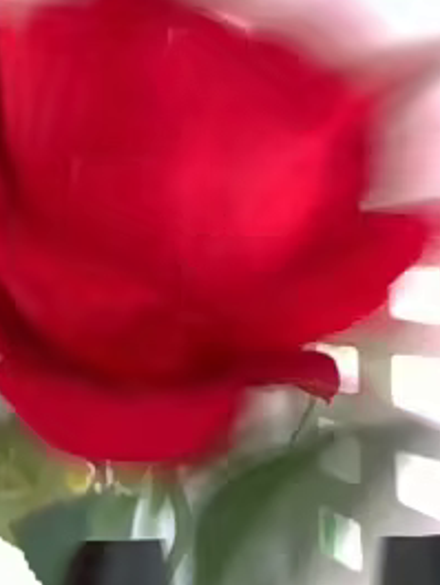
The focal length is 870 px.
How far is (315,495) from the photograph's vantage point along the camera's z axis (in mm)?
284

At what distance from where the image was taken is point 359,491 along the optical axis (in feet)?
0.867

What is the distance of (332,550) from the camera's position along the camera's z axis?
10.99 inches

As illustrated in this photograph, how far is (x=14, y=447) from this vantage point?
0.841 ft

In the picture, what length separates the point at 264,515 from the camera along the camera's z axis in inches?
11.35

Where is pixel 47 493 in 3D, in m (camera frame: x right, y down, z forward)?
(-0.047, 0.054, 0.252)

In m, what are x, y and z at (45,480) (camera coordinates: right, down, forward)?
(-0.048, 0.050, 0.254)

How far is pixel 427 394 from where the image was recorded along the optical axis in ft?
0.773

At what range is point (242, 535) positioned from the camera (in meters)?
0.287

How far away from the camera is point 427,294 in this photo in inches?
9.12

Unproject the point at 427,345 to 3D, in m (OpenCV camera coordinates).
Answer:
(0.055, 0.013, 0.233)

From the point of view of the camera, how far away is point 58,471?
0.831ft
